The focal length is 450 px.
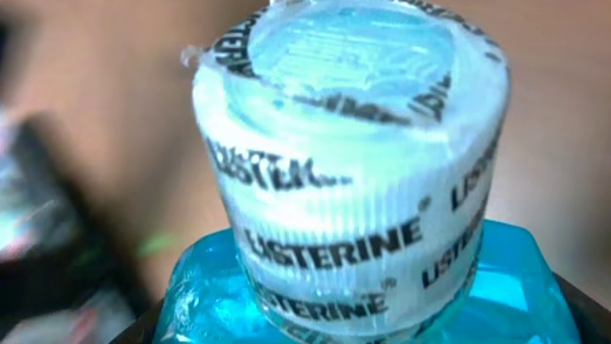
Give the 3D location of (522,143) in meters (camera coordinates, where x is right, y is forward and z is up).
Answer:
(0.120, 0.233, 0.016)

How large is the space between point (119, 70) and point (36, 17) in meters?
0.17

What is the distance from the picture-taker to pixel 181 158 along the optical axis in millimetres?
390

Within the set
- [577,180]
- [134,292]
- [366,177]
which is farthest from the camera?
[134,292]

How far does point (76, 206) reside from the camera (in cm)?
46.1

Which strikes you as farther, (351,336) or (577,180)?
(577,180)

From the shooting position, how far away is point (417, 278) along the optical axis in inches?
2.36

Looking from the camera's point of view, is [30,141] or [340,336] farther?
[30,141]

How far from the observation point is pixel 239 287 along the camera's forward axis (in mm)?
75

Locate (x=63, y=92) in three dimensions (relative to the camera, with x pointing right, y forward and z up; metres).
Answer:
(-0.255, 0.497, 0.085)

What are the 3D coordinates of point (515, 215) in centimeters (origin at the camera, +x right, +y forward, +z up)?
(11.6, 23.5, -2.4)

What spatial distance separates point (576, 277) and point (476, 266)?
0.623ft

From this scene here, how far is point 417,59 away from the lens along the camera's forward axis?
63 millimetres

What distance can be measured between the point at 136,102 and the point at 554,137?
35.5 centimetres

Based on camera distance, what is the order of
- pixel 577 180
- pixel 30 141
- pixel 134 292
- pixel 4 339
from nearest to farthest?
pixel 577 180 → pixel 4 339 → pixel 134 292 → pixel 30 141

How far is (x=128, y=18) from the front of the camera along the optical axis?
0.43m

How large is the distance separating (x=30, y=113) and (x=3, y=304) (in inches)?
10.10

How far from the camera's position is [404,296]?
2.40 inches

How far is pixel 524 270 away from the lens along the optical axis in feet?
0.24

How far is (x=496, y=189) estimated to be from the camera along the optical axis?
241 mm

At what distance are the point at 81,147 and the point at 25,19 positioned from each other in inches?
7.60

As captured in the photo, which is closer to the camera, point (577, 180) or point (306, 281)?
point (306, 281)

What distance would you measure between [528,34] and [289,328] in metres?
0.23
